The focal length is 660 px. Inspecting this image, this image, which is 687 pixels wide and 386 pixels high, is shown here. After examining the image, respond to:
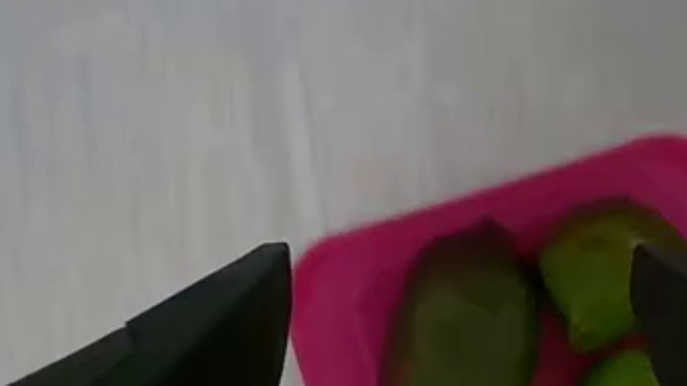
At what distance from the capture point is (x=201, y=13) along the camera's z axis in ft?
0.873

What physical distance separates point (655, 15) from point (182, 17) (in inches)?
7.30

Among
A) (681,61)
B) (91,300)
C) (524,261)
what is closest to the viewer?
(524,261)

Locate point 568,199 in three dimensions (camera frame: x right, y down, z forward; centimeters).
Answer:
(6.9, 0.2, 19.4)

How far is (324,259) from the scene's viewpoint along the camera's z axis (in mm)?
181

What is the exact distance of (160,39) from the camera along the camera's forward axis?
26.7cm

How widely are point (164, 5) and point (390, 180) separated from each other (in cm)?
11.7

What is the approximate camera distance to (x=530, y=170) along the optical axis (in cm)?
23.7

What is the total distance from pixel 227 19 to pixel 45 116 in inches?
3.21

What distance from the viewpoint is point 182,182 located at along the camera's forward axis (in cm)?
25.8

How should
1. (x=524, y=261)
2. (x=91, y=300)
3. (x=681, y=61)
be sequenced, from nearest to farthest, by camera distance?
(x=524, y=261) < (x=681, y=61) < (x=91, y=300)

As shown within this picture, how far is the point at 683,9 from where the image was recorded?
236mm

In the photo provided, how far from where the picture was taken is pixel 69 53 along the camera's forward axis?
0.893 feet

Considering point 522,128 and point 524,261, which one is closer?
point 524,261

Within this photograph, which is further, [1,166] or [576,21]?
[1,166]

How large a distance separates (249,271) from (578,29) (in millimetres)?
194

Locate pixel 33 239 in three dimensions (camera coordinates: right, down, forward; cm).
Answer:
(-11.8, 1.8, 26.4)

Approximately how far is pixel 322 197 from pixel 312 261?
0.235 ft

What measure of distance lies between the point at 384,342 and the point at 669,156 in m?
0.102

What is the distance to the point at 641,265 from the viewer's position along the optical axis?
10.3cm

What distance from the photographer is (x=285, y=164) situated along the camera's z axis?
0.252 meters

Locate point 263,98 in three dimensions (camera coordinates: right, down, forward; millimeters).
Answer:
(-30, -37, 257)
